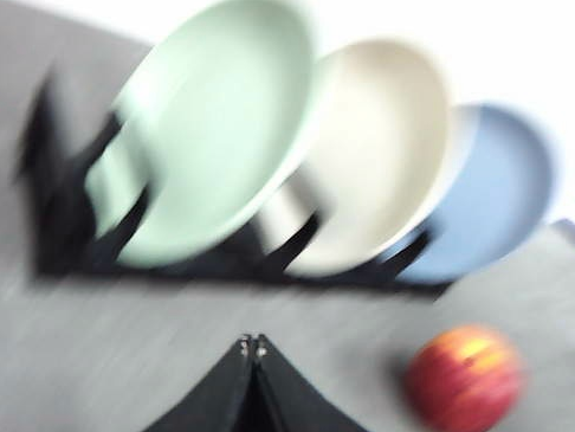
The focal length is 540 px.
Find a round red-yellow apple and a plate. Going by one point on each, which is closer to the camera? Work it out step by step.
Round red-yellow apple: at (465, 380), depth ≈ 37.3 cm
Plate: at (497, 201), depth ≈ 48.8 cm
Depths: 37.3 < 48.8
Closer to the camera: round red-yellow apple
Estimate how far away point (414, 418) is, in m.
0.408
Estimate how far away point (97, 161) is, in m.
0.358
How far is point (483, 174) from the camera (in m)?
0.502
